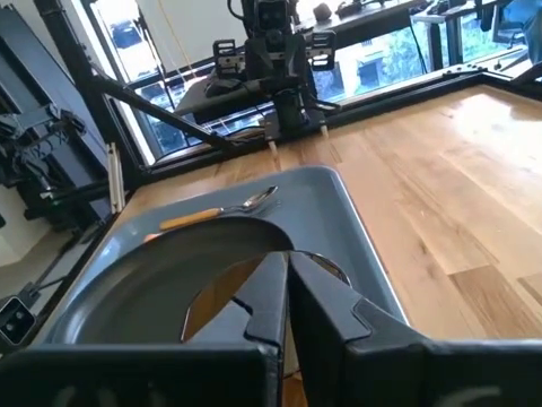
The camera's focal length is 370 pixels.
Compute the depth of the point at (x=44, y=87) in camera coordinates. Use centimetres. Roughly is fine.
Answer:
Its depth is about 265 cm.
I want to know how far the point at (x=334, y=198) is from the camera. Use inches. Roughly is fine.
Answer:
Depth: 19 in.
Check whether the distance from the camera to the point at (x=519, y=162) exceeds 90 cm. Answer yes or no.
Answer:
no
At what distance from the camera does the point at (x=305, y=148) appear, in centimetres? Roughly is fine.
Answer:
That's 70 cm.
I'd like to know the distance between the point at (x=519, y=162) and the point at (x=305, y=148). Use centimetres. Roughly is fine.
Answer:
approx 34 cm
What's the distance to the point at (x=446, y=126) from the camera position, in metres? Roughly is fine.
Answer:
The point at (x=446, y=126) sits about 0.60 m away.
